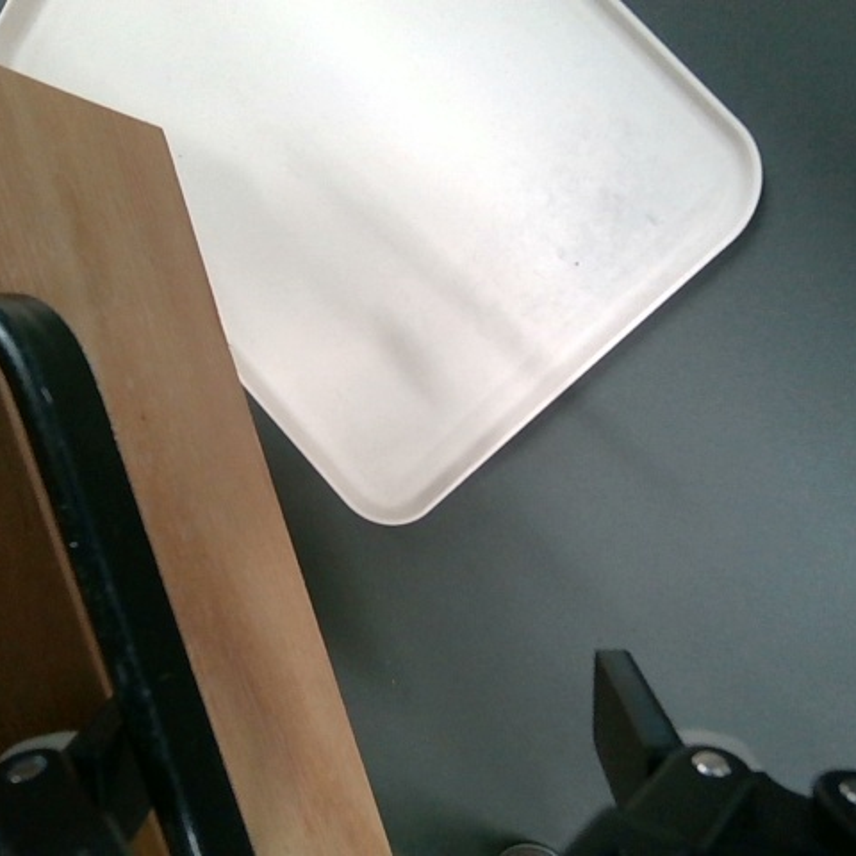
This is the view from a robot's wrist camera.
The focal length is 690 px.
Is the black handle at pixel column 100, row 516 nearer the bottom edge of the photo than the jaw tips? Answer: No
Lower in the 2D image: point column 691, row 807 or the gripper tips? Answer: Point column 691, row 807
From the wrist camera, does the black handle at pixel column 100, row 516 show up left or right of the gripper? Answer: Left
